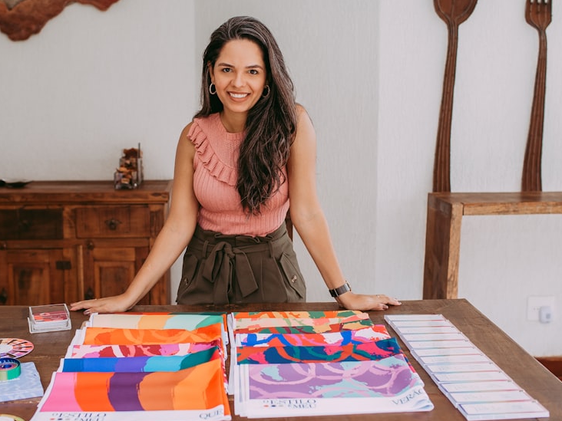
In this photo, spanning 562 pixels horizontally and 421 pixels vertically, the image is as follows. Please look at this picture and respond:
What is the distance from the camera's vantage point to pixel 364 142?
327 centimetres

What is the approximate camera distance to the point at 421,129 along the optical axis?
128 inches

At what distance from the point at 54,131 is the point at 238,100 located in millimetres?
1980

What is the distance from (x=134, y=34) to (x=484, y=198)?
6.66ft

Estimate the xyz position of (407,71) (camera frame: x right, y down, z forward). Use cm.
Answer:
(62, -68, 320)

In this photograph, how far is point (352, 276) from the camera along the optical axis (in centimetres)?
338

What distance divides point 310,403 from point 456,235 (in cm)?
191

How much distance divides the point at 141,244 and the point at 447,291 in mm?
1471

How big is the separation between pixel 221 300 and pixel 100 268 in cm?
131

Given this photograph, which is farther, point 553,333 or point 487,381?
point 553,333

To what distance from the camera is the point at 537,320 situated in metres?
3.42

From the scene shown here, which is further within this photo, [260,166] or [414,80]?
[414,80]

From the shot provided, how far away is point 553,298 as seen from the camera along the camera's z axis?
11.2 feet

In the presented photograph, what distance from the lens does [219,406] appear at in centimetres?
122

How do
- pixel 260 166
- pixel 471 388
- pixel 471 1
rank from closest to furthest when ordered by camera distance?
pixel 471 388
pixel 260 166
pixel 471 1

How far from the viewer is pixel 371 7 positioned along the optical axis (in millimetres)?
3169

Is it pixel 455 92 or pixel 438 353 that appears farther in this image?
pixel 455 92

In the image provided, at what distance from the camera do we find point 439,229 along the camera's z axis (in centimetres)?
312

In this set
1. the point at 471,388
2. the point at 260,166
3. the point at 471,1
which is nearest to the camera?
the point at 471,388

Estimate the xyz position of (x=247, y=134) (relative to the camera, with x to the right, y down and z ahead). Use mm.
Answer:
(-107, -243, 2052)

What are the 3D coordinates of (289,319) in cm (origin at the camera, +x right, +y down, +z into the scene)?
(2, 28, 165)

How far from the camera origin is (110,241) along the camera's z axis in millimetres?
3146

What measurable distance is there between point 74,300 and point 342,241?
4.53 ft
